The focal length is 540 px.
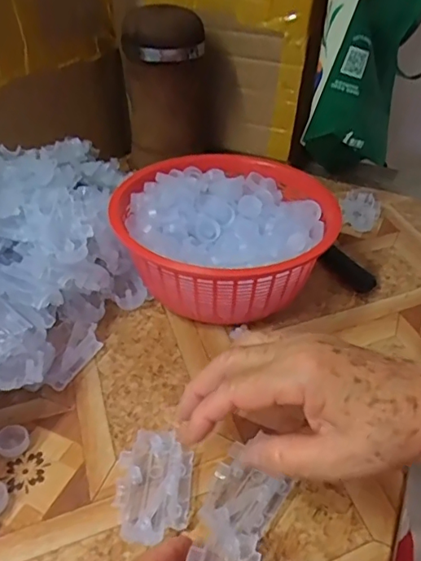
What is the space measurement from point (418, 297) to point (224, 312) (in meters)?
0.194

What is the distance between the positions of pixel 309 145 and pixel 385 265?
7.84 inches

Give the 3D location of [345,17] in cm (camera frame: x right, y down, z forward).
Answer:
(14.4, -28.0, 58.4)

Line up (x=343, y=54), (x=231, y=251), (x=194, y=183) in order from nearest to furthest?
(x=231, y=251) → (x=194, y=183) → (x=343, y=54)

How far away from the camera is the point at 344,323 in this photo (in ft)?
1.526

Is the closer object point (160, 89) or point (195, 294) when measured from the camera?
point (195, 294)

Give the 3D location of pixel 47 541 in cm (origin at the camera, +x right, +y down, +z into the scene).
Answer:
(-9.3, 14.9, 30.7)

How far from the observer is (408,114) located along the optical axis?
1179 mm

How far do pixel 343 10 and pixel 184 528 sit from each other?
531 mm

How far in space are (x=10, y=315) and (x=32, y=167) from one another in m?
0.179

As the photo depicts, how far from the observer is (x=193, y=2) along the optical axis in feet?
2.084

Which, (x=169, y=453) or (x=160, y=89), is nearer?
(x=169, y=453)

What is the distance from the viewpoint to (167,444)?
352 millimetres

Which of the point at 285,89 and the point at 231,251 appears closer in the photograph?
the point at 231,251

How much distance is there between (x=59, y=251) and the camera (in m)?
0.418

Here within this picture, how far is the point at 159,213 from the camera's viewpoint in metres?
0.473

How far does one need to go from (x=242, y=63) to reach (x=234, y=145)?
0.098 meters

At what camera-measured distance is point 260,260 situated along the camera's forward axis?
0.433 metres

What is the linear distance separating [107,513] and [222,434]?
0.297 ft

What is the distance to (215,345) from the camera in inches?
17.32

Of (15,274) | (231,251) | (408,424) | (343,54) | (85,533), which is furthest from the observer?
(343,54)

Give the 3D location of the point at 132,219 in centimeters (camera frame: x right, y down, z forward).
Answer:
(-6.8, -5.3, 47.6)

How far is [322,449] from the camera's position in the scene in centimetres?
27.4
